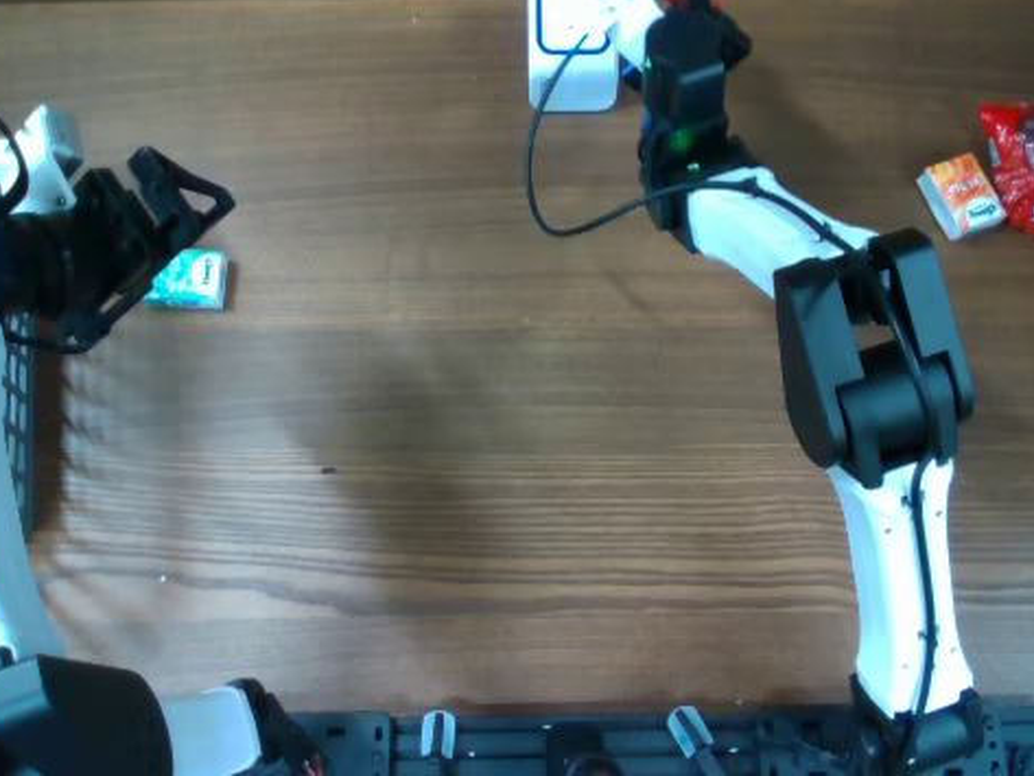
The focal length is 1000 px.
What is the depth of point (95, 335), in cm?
67.8
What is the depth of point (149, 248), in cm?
60.7
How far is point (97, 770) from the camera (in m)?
0.419
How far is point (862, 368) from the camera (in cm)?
57.7
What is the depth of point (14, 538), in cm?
44.6
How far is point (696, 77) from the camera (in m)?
0.729
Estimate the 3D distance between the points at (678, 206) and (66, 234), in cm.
43.3
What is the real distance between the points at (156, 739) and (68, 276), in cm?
27.7
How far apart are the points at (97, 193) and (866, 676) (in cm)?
59.9
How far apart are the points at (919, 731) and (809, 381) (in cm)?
26.9
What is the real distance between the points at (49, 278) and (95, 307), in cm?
6.0
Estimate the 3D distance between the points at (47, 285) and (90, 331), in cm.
10.6
